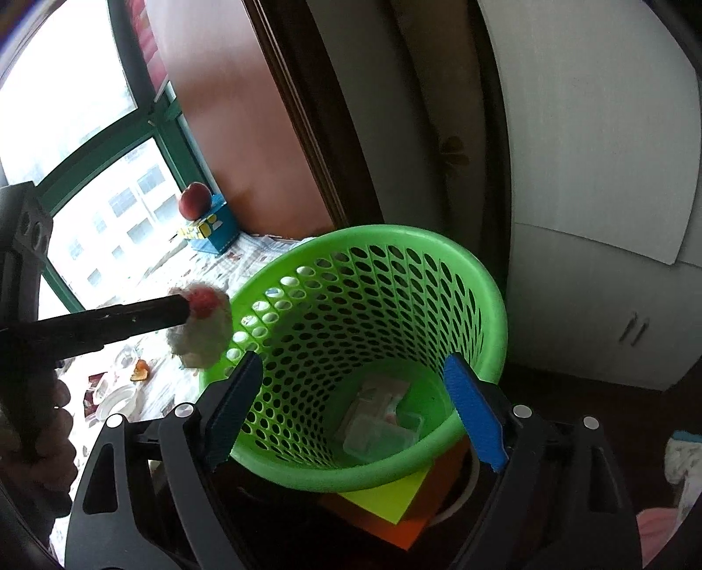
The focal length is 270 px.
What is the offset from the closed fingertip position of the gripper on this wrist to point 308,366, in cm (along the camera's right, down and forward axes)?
(-6.4, 8.1, 23.5)

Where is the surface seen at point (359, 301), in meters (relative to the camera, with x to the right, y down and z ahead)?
(0.008, 0.024, 0.361)

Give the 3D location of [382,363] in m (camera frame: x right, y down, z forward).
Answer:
(0.048, 0.129, 0.421)

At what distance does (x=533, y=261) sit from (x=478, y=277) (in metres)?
0.356

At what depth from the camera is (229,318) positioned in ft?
0.576

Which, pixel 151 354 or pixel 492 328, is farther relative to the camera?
pixel 151 354

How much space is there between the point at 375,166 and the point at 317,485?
40.9 cm

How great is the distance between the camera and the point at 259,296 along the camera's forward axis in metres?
0.300

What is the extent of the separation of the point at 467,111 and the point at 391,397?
0.528 meters

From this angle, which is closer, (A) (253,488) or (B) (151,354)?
(A) (253,488)

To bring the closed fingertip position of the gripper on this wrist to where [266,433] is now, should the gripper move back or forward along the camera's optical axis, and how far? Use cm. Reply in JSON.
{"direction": "forward", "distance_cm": 8.5}

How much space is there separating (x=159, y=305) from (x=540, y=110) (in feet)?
1.580

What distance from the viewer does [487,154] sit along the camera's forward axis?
47.1 centimetres

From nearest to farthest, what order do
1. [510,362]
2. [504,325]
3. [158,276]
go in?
[504,325]
[158,276]
[510,362]

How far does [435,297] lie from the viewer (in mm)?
291

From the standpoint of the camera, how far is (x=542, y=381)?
2.094ft

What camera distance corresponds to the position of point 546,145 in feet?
0.949

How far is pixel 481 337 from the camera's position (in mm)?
185

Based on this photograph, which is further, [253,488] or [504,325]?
[253,488]

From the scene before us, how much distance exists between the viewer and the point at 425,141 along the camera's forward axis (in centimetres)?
50.5

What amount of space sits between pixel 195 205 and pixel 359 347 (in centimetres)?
47.5

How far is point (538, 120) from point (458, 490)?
0.605 metres

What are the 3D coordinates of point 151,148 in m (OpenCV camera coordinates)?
(-0.709, -0.472, 0.663)

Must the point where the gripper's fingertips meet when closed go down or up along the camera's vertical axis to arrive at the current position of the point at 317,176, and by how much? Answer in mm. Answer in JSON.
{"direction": "up", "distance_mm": 172}

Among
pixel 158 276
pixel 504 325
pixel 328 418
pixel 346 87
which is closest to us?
pixel 504 325

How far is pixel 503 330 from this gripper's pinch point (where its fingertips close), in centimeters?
10.2

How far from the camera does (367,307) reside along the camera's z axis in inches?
14.43
